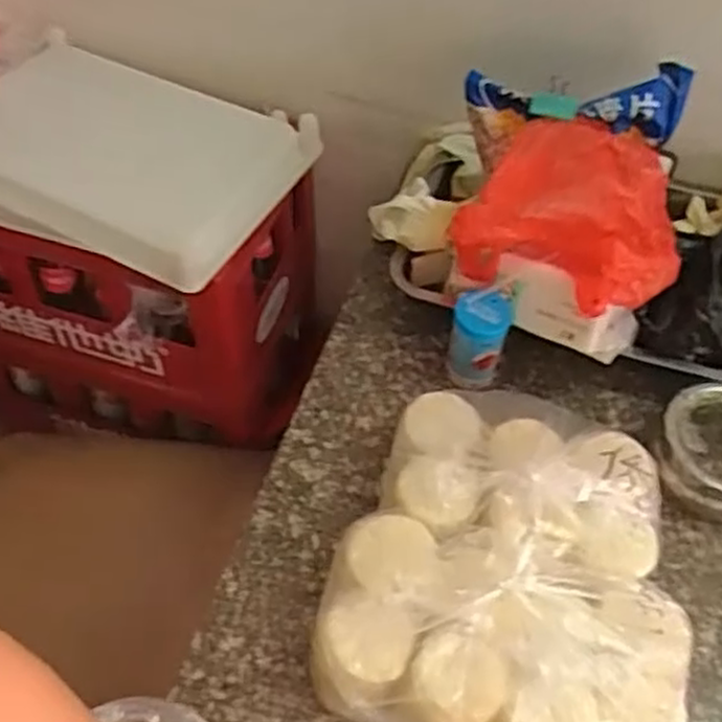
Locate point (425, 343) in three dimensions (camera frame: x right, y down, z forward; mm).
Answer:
(64, -17, 784)

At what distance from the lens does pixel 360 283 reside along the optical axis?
2.645 feet

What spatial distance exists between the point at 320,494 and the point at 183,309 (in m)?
0.375

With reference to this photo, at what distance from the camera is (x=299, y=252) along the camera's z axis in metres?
1.087

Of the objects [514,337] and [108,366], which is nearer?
[514,337]

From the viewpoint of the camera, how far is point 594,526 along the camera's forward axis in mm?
594

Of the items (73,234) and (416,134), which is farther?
(416,134)

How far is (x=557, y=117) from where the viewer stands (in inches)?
28.78

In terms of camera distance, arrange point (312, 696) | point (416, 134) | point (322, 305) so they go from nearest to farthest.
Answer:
point (312, 696) < point (416, 134) < point (322, 305)

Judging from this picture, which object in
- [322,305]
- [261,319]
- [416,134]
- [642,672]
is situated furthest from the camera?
[322,305]

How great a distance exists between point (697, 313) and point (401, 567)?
0.346 metres

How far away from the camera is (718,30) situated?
0.727 m

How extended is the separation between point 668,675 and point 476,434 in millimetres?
218

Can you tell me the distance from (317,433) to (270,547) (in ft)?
0.375

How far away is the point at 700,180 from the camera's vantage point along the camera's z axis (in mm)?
856

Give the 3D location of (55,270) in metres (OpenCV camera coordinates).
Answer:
(-0.357, -0.106, 0.936)

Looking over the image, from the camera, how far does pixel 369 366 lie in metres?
0.759

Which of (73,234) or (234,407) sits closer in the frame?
(73,234)

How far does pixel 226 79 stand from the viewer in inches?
41.85

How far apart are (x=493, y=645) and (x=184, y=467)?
605mm

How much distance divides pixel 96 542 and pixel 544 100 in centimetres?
72.9

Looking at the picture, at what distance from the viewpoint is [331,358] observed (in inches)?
30.04

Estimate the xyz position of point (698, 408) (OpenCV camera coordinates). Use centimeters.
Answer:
(29.1, 4.1, 67.9)
